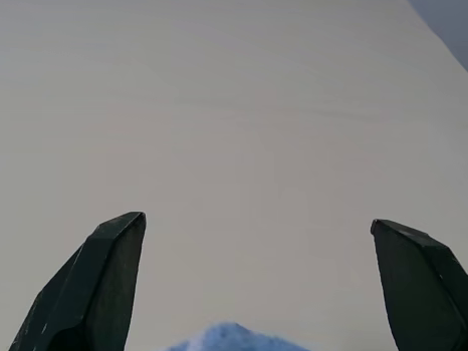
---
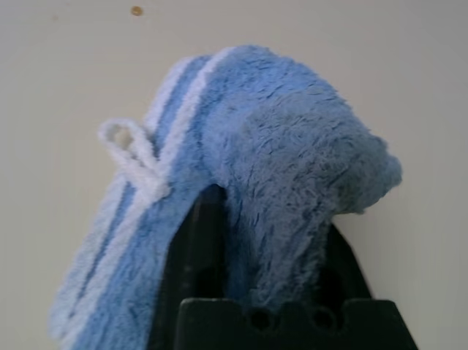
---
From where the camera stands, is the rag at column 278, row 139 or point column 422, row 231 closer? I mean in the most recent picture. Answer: the rag at column 278, row 139
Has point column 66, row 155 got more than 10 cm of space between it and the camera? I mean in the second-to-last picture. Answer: yes
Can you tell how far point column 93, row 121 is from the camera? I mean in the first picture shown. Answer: 38.7 cm
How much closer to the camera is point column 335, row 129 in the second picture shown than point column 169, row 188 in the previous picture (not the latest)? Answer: 21.9 cm
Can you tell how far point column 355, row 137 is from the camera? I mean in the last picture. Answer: 9.6 cm
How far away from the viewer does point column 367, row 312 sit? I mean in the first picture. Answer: 22.5 cm
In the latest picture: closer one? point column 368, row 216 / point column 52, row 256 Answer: point column 52, row 256
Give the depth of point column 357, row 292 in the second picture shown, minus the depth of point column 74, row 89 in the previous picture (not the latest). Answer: -36.1 cm
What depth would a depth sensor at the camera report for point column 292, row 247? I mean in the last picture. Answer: 8.6 cm
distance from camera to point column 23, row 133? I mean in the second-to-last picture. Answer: 37.0 cm
